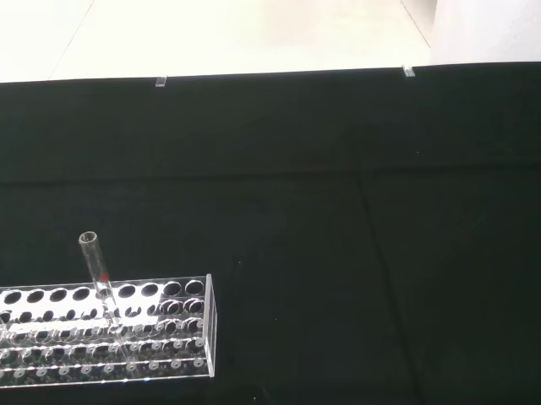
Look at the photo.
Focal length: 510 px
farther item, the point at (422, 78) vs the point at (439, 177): the point at (422, 78)
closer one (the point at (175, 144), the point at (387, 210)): the point at (387, 210)
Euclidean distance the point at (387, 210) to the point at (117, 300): 16 inches
